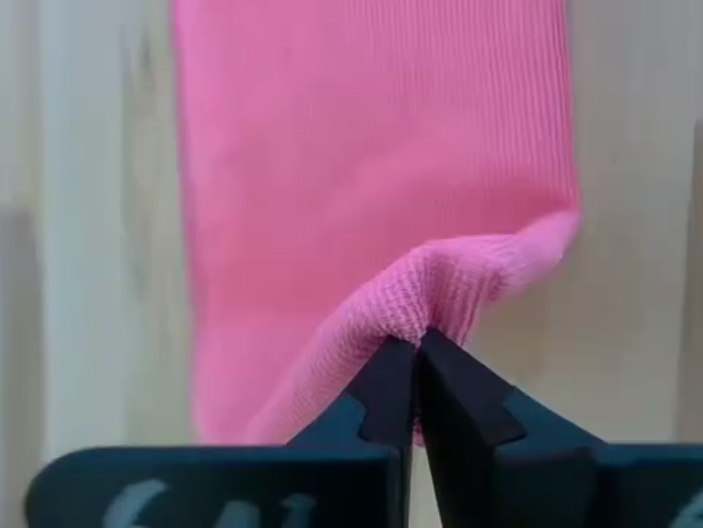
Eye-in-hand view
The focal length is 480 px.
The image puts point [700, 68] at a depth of 14.6 centimetres.
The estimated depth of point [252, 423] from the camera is 19.5 centimetres.
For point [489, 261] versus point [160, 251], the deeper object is point [160, 251].
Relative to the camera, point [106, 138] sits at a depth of 20.8 centimetres.
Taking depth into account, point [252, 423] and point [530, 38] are 17.8 centimetres apart.
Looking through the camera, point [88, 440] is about 22.1 centimetres away.
